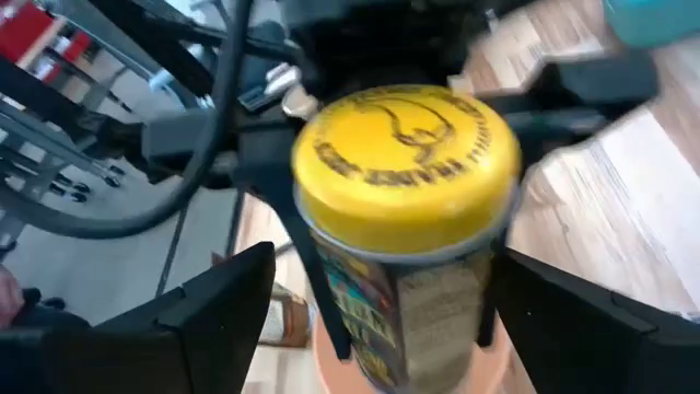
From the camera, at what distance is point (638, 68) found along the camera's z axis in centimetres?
11.2

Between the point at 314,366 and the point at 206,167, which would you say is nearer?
the point at 206,167

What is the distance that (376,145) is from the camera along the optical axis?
0.074 m

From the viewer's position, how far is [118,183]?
9.966 feet

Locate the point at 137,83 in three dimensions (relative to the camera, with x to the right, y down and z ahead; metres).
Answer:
(-2.191, -1.185, 3.629)

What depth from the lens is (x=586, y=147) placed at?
12.72 inches

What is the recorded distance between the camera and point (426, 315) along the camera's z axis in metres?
0.089

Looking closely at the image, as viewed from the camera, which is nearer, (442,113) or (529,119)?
(442,113)

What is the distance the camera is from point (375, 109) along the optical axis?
8.3 cm

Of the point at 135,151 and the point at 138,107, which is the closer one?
the point at 135,151

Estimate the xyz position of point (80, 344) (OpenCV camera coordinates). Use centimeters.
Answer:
(-3.0, 1.6, 3.9)

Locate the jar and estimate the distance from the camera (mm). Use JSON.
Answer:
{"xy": [407, 219], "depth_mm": 65}

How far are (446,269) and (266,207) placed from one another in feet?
1.527

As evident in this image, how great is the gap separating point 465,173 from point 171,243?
238.9 cm

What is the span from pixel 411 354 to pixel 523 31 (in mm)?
463

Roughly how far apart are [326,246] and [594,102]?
97 millimetres

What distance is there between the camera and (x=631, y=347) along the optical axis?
58 mm

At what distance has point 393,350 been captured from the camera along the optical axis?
104 mm
